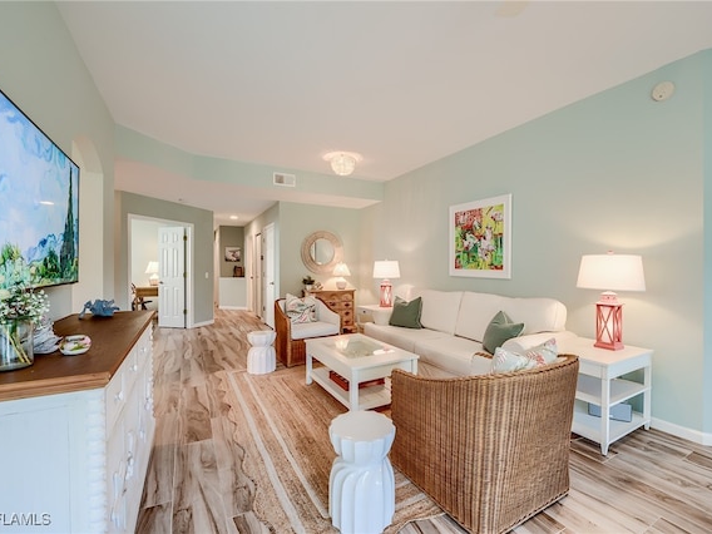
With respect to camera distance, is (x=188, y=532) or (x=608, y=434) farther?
(x=608, y=434)

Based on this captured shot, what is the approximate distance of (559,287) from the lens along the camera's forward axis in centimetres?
300

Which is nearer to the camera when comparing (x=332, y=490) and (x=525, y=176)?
(x=332, y=490)

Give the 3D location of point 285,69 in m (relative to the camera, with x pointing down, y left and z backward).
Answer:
(-1.45, 0.51, -2.38)

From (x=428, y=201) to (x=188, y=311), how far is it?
16.4ft

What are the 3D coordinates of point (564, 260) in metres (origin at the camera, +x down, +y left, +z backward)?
(-0.07, -1.95, -2.95)

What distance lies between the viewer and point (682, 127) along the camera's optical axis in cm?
226

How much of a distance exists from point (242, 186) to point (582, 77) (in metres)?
3.93

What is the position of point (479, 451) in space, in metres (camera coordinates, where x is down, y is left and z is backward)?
(0.83, -0.56, -1.43)

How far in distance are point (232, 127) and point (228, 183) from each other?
1.17 m

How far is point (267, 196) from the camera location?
5.11 m

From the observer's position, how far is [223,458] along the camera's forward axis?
7.00 ft

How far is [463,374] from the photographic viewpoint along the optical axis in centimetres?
280

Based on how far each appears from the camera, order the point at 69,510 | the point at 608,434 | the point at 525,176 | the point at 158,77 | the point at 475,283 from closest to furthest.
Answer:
the point at 69,510, the point at 608,434, the point at 158,77, the point at 525,176, the point at 475,283

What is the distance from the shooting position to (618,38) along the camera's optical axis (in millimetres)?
2028

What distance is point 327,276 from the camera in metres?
5.99

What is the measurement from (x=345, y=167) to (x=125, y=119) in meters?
2.24

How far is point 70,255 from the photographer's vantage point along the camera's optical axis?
1.98 metres

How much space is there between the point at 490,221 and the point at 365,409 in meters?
2.44

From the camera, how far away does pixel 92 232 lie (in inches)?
106

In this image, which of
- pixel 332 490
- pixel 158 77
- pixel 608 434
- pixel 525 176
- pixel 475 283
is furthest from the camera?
pixel 475 283

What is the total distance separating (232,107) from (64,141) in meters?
1.34

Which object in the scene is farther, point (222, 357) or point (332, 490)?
point (222, 357)
